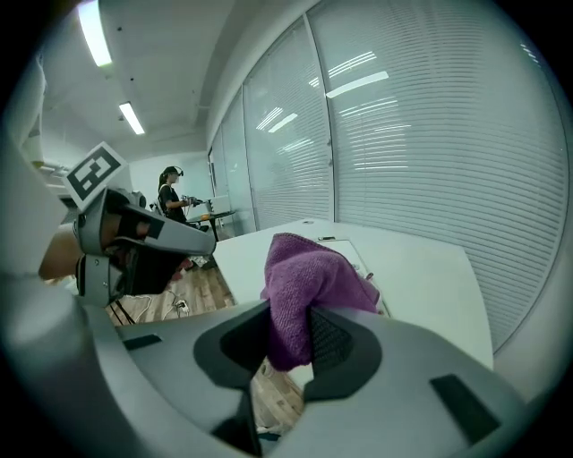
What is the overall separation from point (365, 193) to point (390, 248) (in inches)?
12.00

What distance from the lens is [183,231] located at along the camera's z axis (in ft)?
0.356

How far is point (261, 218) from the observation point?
4.834 ft

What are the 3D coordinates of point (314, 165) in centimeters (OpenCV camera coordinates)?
(15.2, -38.6, 73.9)

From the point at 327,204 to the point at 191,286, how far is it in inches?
73.56

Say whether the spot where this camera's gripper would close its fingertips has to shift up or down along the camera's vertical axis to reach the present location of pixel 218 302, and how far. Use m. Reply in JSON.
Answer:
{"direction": "down", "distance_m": 0.707}

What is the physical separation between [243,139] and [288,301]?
5.864 ft

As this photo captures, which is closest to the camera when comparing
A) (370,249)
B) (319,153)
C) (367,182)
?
(370,249)

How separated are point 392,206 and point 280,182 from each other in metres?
0.800

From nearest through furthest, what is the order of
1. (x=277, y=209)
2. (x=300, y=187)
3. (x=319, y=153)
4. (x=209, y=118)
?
(x=319, y=153) < (x=300, y=187) < (x=277, y=209) < (x=209, y=118)

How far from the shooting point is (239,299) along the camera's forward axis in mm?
232

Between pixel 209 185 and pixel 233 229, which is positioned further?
pixel 209 185

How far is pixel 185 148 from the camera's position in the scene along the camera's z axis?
3.048m

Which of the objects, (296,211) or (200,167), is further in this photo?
(200,167)

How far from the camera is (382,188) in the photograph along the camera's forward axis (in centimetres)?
50.2

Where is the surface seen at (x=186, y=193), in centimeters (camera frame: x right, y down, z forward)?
(-302.9, -111.0, 339.1)

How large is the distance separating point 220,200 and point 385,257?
7.168 feet

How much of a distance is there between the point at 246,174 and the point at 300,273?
1659 millimetres

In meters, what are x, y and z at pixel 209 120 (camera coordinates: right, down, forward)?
(-2.071, -2.884, 2.631)

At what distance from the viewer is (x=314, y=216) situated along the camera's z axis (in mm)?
849

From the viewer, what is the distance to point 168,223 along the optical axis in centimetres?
9.9

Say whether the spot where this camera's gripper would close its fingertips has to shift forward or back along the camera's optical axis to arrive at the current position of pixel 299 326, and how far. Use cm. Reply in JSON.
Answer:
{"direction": "back", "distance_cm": 3.0}

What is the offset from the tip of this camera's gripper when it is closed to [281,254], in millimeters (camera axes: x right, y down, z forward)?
(1, -33, 8)

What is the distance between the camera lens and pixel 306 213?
2.949 ft

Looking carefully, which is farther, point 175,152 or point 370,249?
point 175,152

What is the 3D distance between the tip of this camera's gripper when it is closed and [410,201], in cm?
60.4

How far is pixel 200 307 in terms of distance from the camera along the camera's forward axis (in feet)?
3.775
